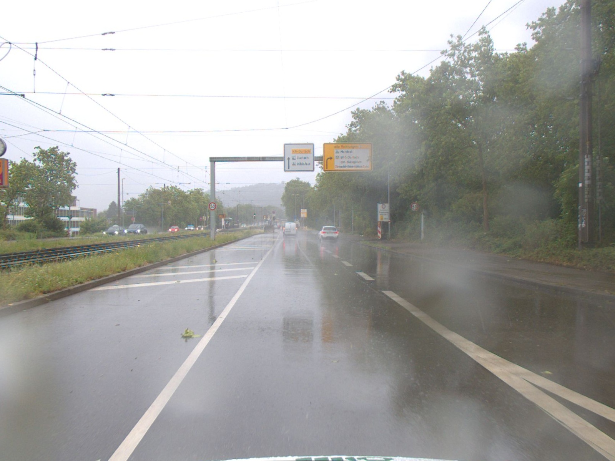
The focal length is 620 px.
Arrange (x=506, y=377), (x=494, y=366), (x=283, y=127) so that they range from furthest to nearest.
(x=283, y=127)
(x=494, y=366)
(x=506, y=377)

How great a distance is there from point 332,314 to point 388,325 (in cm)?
421

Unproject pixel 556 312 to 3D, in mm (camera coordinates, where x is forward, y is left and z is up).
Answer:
(11305, -4553, -1419)

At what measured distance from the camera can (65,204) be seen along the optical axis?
3135 inches

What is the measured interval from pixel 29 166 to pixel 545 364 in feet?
234

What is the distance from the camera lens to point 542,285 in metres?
16.2

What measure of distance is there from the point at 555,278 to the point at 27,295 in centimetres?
1293

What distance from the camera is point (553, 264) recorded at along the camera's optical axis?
22.3 m

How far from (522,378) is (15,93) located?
64.3 feet

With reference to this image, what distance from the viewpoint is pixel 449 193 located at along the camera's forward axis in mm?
49229

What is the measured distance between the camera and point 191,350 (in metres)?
7.50

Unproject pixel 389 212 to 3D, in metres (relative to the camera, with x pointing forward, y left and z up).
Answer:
(56.99, -7.50, 1.57)

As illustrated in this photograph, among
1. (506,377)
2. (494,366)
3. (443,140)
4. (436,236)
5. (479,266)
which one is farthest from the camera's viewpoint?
(436,236)

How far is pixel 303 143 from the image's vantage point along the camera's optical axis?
1804 inches

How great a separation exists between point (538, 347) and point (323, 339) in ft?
126

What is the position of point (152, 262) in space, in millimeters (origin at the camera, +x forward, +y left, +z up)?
(21397, 5338, -1046)

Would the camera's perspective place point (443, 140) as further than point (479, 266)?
Yes

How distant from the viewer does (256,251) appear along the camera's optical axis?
152ft

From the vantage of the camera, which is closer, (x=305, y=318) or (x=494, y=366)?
(x=494, y=366)

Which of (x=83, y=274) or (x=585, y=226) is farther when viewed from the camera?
(x=585, y=226)

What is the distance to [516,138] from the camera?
4278 centimetres

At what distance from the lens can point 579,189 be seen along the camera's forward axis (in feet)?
77.3

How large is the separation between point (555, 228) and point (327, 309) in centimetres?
2300
